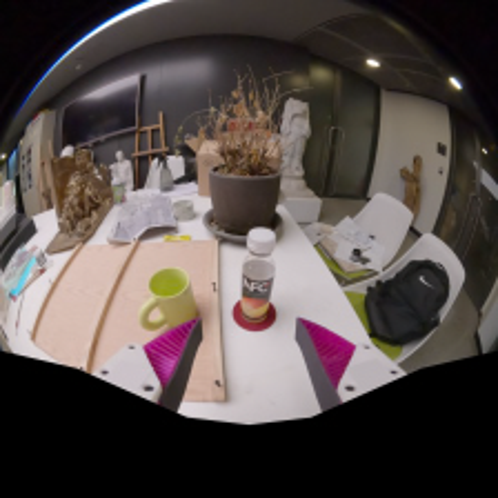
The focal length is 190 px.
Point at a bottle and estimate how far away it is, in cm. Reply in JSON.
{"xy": [259, 267], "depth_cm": 28.2}
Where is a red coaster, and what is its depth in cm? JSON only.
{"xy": [270, 319], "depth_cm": 37.0}
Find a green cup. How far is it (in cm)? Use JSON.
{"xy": [165, 283], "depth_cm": 34.6}
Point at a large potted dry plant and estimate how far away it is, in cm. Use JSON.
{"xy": [245, 190], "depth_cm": 50.6}
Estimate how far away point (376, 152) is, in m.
2.777
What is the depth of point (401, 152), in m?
2.266
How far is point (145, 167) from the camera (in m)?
2.150
